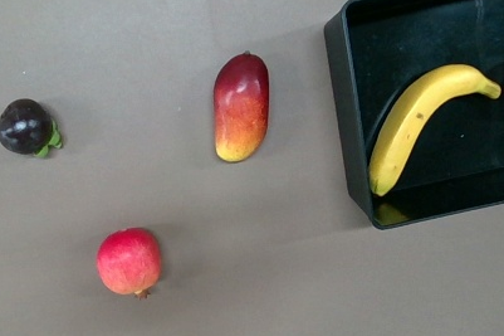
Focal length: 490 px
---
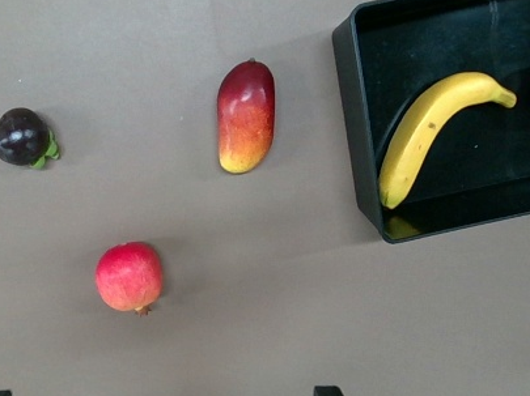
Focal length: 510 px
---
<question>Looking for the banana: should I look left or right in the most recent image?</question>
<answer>Right.</answer>
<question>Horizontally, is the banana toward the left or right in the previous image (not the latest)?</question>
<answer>Right.</answer>
